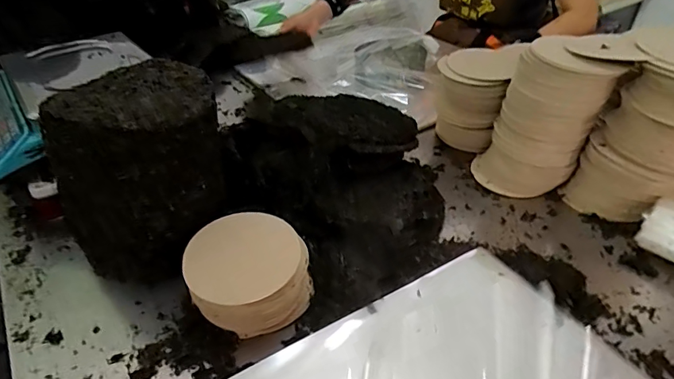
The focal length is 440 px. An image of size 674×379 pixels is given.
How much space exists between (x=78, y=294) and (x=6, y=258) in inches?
5.99

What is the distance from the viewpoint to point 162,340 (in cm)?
54.9

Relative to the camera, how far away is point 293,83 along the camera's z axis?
1.16 metres

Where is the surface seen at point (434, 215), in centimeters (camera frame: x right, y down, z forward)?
(14.7, 3.9, 66.8)

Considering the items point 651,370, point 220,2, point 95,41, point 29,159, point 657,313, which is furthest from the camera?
point 220,2

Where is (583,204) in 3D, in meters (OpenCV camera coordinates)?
(0.400, 0.024, 0.717)

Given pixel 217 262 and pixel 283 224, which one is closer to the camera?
pixel 217 262

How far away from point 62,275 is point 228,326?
0.920ft

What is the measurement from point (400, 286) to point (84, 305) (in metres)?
0.43

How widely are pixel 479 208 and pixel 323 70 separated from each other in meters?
0.61

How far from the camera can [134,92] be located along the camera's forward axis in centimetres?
57.0

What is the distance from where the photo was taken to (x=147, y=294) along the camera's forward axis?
0.61 m

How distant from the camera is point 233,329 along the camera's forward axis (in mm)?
545

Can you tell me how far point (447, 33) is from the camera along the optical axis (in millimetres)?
1357

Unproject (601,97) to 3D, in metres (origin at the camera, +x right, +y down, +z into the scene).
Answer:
(0.389, -0.135, 0.649)

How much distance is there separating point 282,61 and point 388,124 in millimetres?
539

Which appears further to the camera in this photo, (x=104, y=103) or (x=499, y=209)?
(x=499, y=209)

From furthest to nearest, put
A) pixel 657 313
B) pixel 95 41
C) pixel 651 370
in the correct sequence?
1. pixel 95 41
2. pixel 657 313
3. pixel 651 370

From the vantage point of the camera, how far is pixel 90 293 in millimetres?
615

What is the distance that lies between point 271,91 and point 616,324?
87.4cm

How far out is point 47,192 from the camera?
0.70 metres

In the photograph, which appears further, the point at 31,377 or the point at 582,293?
the point at 582,293

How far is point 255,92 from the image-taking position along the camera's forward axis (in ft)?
3.69
